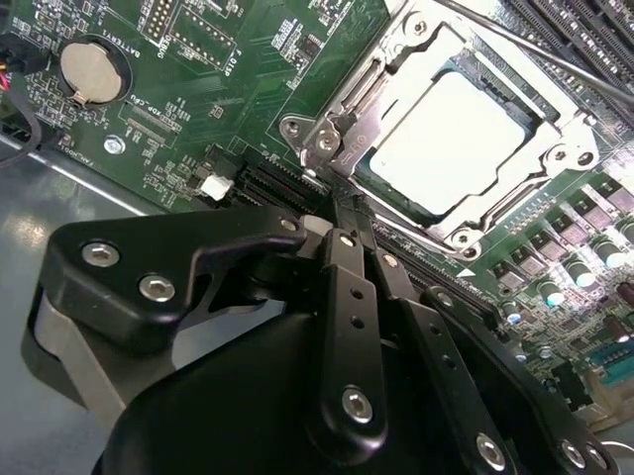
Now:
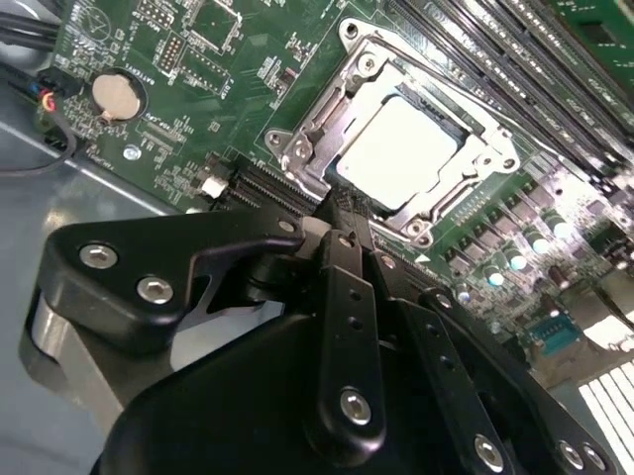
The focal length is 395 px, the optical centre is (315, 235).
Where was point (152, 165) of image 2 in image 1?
[139, 161]
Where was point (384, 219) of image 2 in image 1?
[426, 227]
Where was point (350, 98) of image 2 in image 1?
[391, 73]
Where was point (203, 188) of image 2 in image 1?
[203, 188]
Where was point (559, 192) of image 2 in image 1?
out of view
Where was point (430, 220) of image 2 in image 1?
[481, 228]
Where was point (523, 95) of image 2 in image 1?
[614, 70]
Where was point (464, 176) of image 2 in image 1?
[528, 175]
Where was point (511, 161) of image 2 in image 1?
[588, 156]
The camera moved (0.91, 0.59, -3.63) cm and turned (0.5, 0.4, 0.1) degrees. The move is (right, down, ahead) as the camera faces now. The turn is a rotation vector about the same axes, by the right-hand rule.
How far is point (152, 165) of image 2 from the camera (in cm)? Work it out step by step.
In image 1: (139, 161)
Lens distortion: small
With the camera's turn undone = (139, 161) rotated by (-0.5, -0.4, -0.1) degrees = (136, 165)
Disparity in x = 136 - 152 = -16 px
Pixels from centre = 136 - 315 = -179 px
Depth = (focal length * move right - pixels from centre * move ahead) / disparity = (395 * 0.91 - (-179) * (-3.63)) / (-16) = (359.45 - 649.77) / (-16) = -290.32 / (-16) = 18.1 cm
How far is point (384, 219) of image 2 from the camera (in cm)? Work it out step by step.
In image 1: (426, 227)
Lens distortion: small
With the camera's turn undone = (426, 227) rotated by (-0.5, -0.4, -0.1) degrees = (423, 230)
Disparity in x = 423 - 384 = 39 px
Pixels from centre = 423 - 315 = 108 px
Depth = (focal length * move right - pixels from centre * move ahead) / disparity = (395 * 0.91 - 108 * (-3.63)) / 39 = (359.45 - (-392.04)) / 39 = 751.49 / 39 = 19.3 cm
